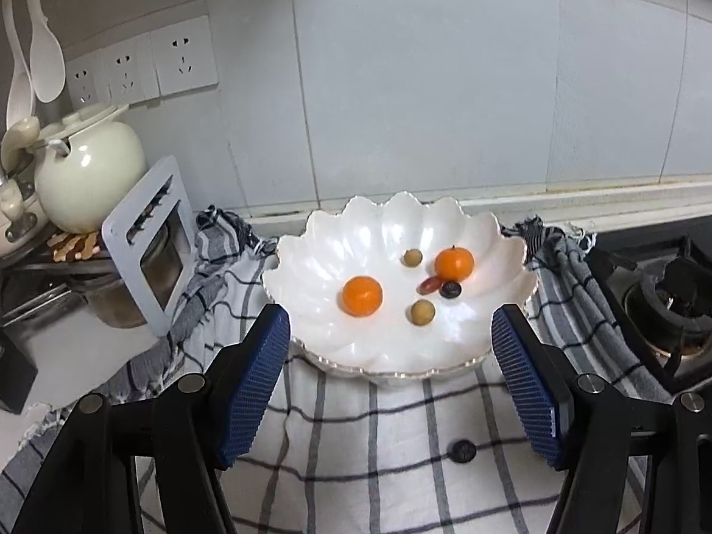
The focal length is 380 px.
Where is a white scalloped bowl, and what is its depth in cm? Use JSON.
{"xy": [362, 240], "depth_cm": 48.1}
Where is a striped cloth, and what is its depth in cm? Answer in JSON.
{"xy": [352, 491], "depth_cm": 23.9}
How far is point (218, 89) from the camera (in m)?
0.419
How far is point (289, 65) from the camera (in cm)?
41.6
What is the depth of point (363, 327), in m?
0.387
